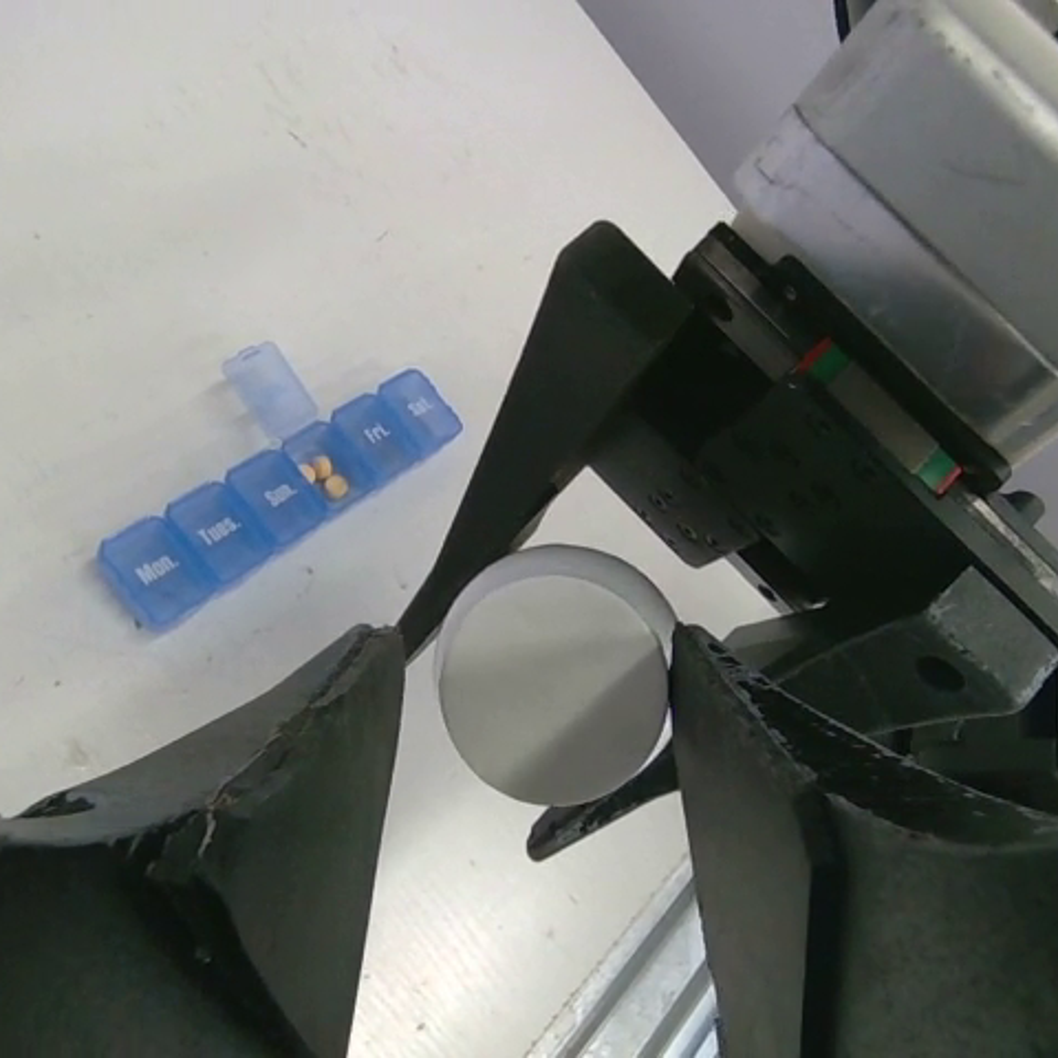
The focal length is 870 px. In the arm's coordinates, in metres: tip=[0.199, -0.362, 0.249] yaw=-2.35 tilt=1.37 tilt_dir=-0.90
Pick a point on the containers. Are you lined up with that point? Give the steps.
Containers: pixel (278, 505)
Going straight down, the gripper lands at: (532, 642)
Offset right in the image ≈ -0.011 m
Offset up in the image ≈ 0.119 m
Image right, in the arm's axes = (cos(yaw), sin(yaw)) = (cos(-2.35), sin(-2.35)) = (-0.703, -0.711)
Image up, in the arm's axes = (-sin(yaw), cos(yaw)) = (0.711, -0.703)
Move = offset right * image right + offset up * image up = -0.011 * (-0.703, -0.711) + 0.119 * (0.711, -0.703) = (0.092, -0.076) m
New position = tip + move = (0.199, -0.362) + (0.092, -0.076) = (0.291, -0.438) m
Distance to move = sqrt(0.092^2 + (-0.076)^2) = 0.119 m
Lined up (within 0.02 m)? 0.119 >= 0.02, so no
